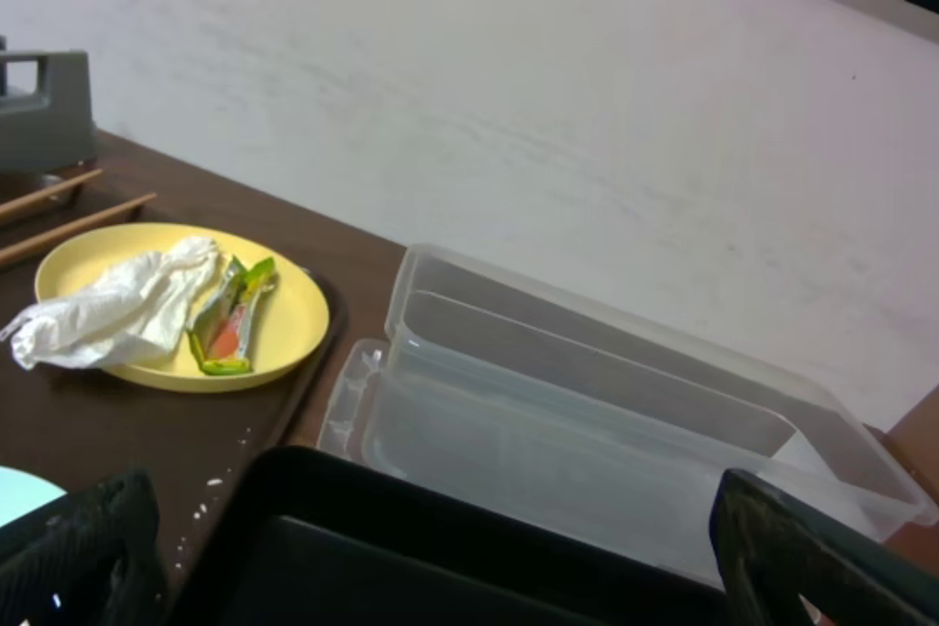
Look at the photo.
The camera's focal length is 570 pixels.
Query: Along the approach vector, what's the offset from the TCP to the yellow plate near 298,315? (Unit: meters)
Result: 0.307 meters
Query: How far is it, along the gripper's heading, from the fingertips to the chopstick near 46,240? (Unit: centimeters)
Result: 30.4 centimeters
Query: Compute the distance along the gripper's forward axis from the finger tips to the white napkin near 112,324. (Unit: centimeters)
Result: 21.8 centimeters
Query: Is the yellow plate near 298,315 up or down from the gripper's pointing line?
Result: Down
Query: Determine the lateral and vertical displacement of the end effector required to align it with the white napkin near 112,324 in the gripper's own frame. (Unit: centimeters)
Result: Left 18.3 centimeters, down 7.0 centimeters
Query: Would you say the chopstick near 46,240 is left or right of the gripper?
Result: Left
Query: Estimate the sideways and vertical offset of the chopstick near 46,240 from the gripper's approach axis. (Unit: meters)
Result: Left 0.269 meters, down 0.047 meters
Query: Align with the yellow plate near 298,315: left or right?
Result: Left
